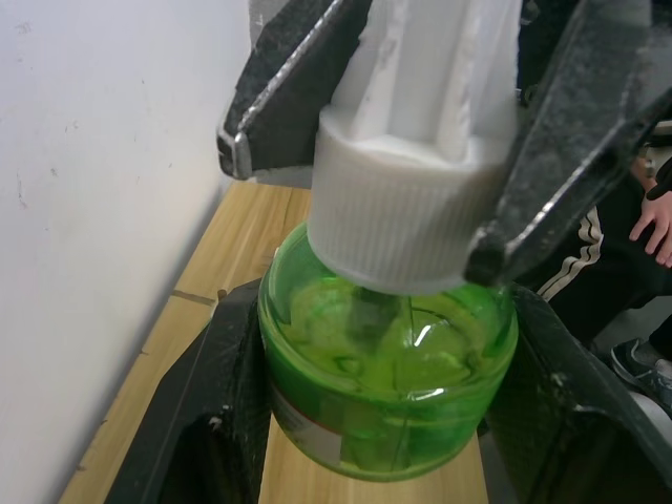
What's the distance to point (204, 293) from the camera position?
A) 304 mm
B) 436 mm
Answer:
B) 436 mm
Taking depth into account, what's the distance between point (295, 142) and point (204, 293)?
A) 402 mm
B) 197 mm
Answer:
A) 402 mm
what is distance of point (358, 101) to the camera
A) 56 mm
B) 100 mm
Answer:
A) 56 mm
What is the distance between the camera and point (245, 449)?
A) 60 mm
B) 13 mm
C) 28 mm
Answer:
A) 60 mm
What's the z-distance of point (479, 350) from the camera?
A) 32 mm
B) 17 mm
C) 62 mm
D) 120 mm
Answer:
C) 62 mm
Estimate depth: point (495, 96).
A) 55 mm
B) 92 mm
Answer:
A) 55 mm
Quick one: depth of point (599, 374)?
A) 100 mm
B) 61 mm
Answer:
B) 61 mm
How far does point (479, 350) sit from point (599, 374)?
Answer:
18 mm
